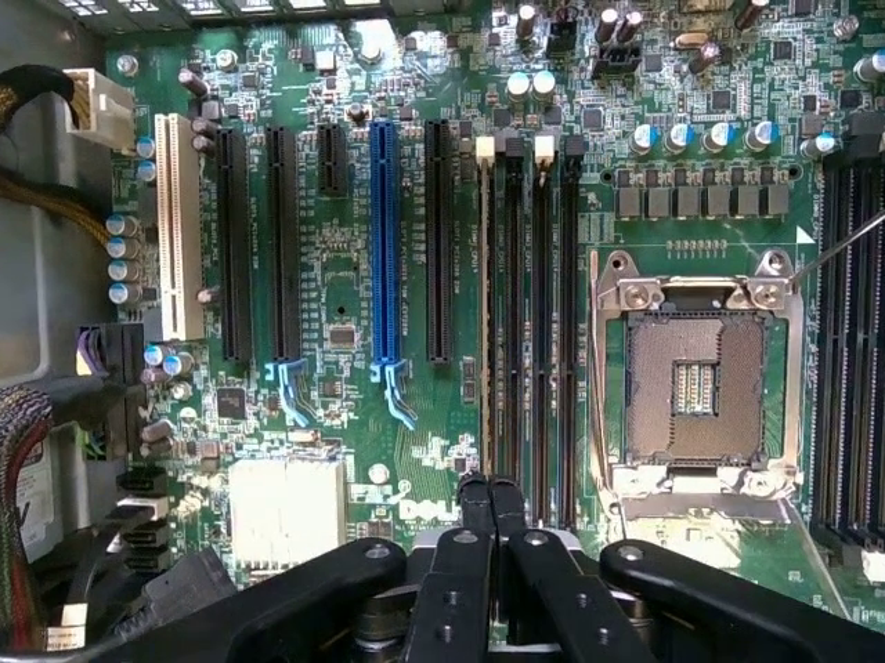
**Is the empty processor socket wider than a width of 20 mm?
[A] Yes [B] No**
A

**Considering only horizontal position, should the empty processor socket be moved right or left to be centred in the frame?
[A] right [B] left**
B

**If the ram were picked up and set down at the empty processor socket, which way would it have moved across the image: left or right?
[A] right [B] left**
A

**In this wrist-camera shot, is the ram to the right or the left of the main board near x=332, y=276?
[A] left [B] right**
B

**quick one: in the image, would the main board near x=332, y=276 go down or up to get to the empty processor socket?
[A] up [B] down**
B

